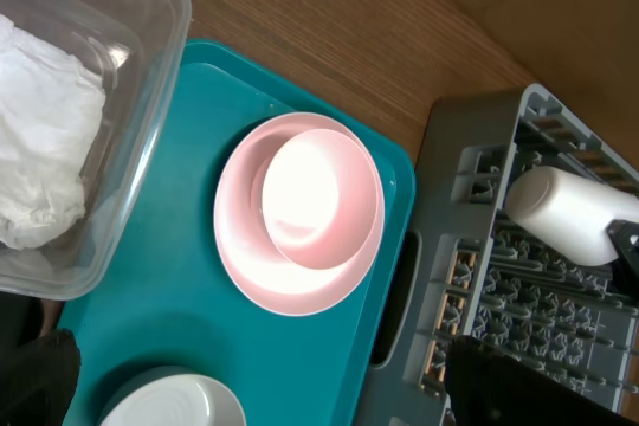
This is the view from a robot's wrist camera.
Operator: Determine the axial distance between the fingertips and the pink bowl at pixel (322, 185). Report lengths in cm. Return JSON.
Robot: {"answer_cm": 28.4}
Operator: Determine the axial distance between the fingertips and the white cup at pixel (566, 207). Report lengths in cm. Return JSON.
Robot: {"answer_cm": 22.9}
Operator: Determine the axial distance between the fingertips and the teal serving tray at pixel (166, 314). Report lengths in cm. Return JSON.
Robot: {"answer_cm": 17.9}
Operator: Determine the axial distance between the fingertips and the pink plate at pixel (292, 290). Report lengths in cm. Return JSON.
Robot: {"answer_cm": 22.6}
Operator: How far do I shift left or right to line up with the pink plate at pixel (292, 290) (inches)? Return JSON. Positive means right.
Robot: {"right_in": 1.1}
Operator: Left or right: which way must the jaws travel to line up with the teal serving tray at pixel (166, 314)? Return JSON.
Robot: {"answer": "left"}
